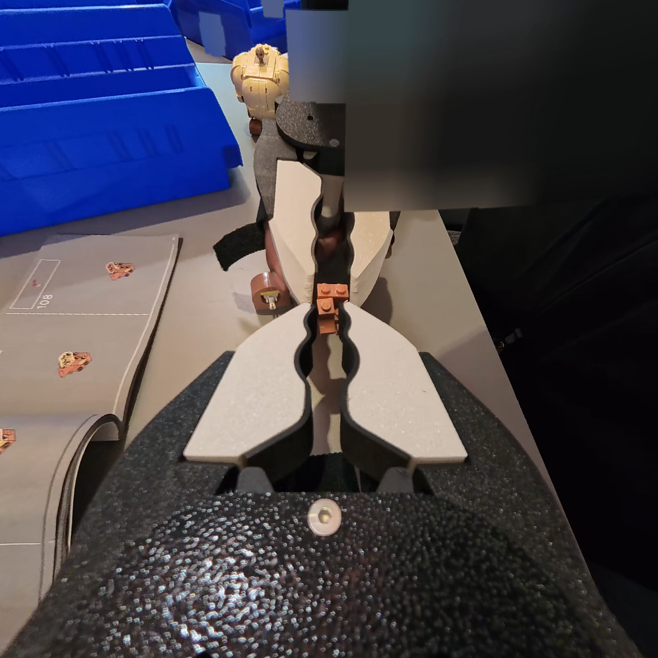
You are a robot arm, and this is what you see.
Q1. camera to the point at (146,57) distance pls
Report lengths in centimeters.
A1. Close to 34.4cm.

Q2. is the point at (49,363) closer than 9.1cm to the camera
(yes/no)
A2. No

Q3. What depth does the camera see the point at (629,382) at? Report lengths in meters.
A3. Looks like 0.172m.

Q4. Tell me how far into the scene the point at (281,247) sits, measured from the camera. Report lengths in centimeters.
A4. Looks like 14.9cm.

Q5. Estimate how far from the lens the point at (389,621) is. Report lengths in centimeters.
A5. I'd say 3.8cm.

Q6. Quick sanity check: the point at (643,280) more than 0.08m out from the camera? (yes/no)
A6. Yes

